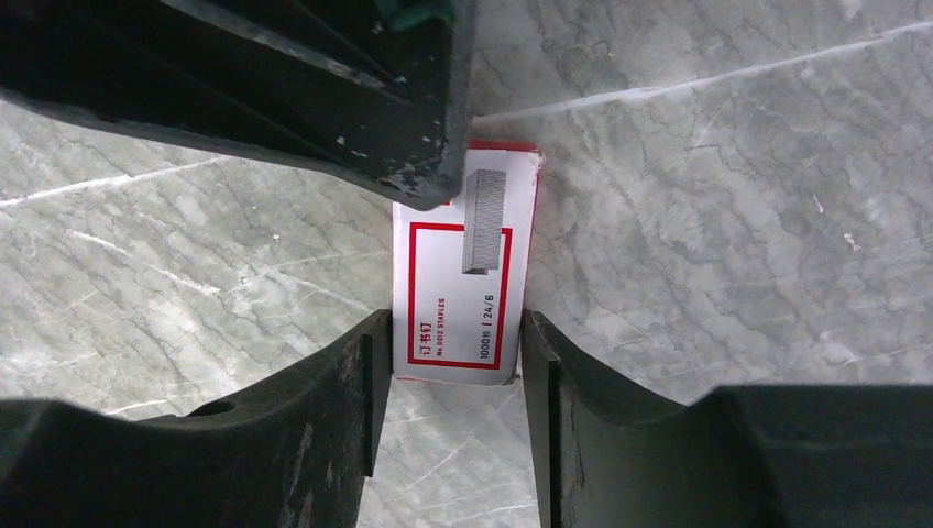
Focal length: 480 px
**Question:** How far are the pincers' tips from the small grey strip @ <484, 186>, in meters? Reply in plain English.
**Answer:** The gap from the gripper tips to the small grey strip @ <484, 186> is around 0.048 m.

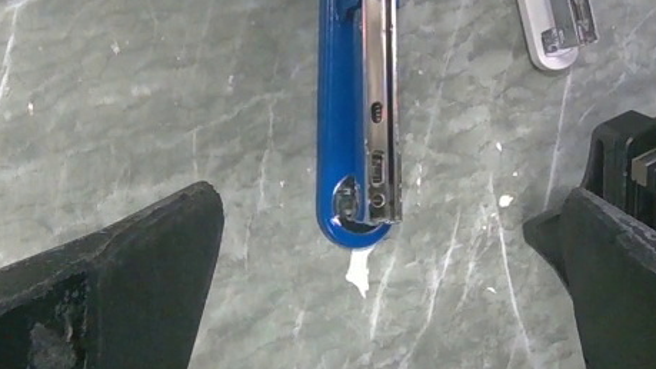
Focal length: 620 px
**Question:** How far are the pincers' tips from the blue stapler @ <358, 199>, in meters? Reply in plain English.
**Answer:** The gap from the gripper tips to the blue stapler @ <358, 199> is around 0.120 m.

